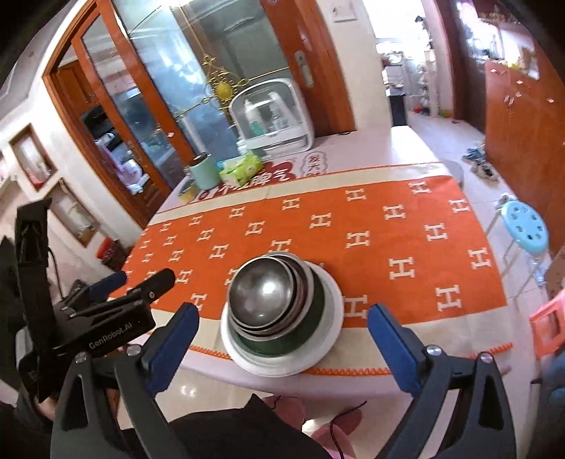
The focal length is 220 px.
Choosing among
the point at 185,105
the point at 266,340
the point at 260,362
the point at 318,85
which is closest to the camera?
the point at 266,340

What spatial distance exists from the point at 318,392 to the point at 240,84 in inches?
39.73

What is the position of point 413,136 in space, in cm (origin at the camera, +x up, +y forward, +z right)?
(39.5, 61.8, 47.7)

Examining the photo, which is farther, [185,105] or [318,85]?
[185,105]

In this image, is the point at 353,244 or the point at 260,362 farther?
the point at 353,244

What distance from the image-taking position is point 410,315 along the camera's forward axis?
0.288 m

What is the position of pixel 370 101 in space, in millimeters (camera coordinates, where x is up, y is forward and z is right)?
(556, 660, 340)

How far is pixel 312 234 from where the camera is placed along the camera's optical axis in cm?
47.5

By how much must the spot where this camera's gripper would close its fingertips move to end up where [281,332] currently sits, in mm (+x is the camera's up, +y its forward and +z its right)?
(-85, 150, -4)

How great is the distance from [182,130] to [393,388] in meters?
1.207

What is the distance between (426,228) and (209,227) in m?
0.582

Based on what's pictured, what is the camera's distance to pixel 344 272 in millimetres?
386

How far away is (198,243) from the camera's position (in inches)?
23.75

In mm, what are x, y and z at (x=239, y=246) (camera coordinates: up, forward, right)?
(-9, 532, -109)

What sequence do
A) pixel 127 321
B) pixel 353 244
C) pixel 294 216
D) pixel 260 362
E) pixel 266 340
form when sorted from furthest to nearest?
pixel 294 216
pixel 353 244
pixel 260 362
pixel 266 340
pixel 127 321

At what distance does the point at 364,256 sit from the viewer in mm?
391

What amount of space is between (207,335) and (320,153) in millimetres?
670

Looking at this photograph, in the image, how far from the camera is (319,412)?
75.4 centimetres

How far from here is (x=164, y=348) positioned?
0.253 feet

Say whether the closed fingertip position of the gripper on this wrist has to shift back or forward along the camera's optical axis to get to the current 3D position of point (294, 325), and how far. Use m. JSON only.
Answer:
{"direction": "forward", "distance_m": 0.153}

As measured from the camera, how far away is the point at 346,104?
2.272ft

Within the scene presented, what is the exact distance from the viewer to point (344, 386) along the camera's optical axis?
257 millimetres

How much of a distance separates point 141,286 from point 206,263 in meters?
0.405

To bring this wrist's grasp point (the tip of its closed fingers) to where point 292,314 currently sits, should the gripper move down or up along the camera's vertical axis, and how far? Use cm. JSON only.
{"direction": "down", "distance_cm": 6.0}

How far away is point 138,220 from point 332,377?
5.751 feet

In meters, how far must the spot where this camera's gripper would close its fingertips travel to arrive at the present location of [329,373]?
0.228

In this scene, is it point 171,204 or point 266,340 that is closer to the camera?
point 266,340
